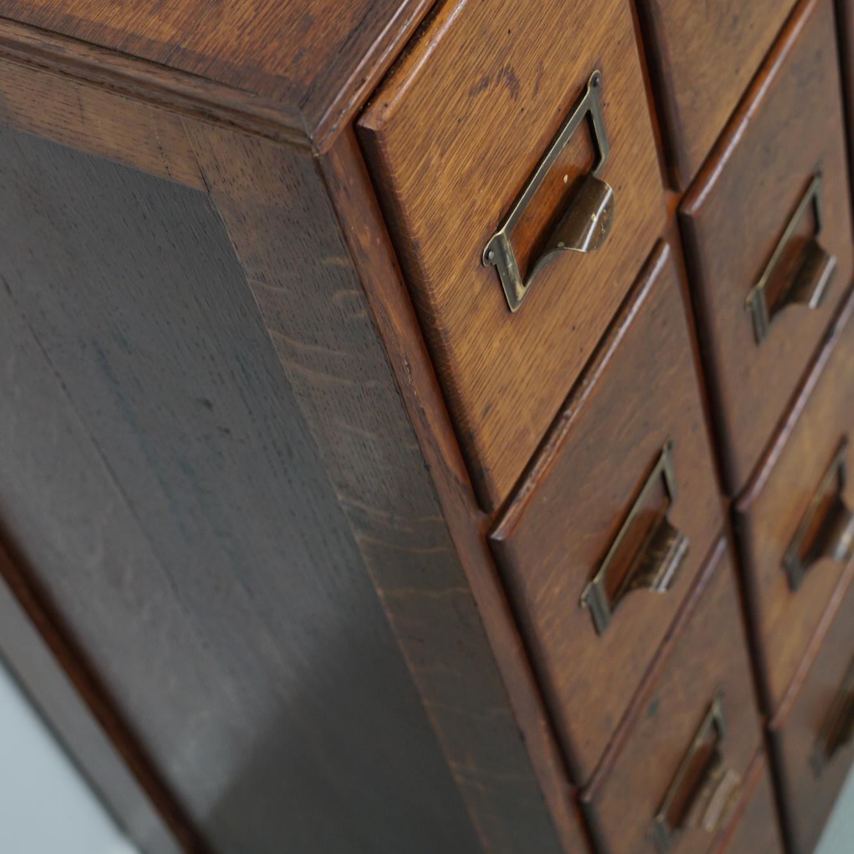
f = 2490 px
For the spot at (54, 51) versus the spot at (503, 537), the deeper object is the spot at (503, 537).
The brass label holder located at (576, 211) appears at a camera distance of 776 millimetres.
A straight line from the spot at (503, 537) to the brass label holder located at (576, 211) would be 114 millimetres long.
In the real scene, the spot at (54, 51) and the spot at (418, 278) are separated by 127 millimetres, point to point.
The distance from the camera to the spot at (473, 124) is 722 millimetres.
